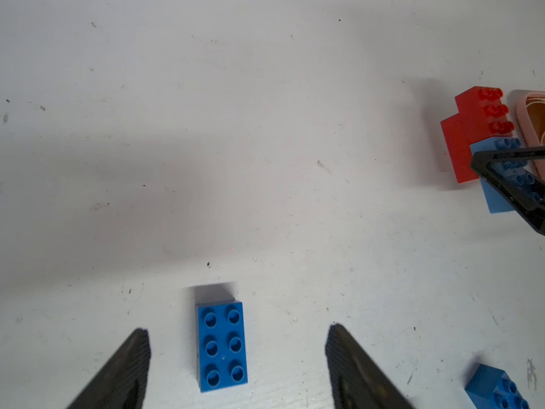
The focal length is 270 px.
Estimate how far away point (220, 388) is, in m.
0.172
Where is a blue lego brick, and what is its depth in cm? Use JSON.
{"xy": [222, 359], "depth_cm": 17.7}
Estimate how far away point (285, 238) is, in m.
0.233
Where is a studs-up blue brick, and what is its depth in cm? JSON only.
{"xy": [511, 170], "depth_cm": 23.3}
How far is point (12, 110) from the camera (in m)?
0.202
